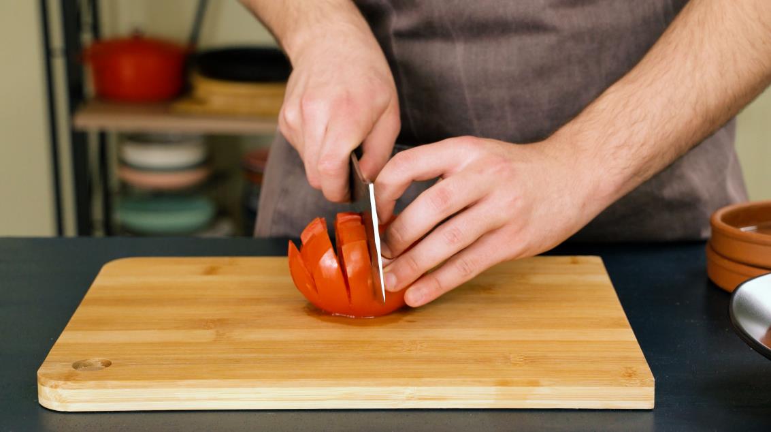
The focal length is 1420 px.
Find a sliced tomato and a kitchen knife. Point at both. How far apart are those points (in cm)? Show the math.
Sliced tomato: pixel (339, 270), depth ~ 98.9 cm
Kitchen knife: pixel (370, 222), depth ~ 96.1 cm
Gap in the image plane ~ 4.0 cm
Depth gap = 98.9 - 96.1 = 2.8 cm
Straight-line distance = sqrt(gap in the image plane**2 + depth gap**2) = sqrt(4.0**2 + 2.8**2) = 4.9 cm
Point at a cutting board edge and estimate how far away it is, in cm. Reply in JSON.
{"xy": [334, 401], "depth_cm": 91.3}
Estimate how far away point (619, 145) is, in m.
1.01
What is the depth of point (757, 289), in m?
0.92
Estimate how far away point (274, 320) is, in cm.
98.4
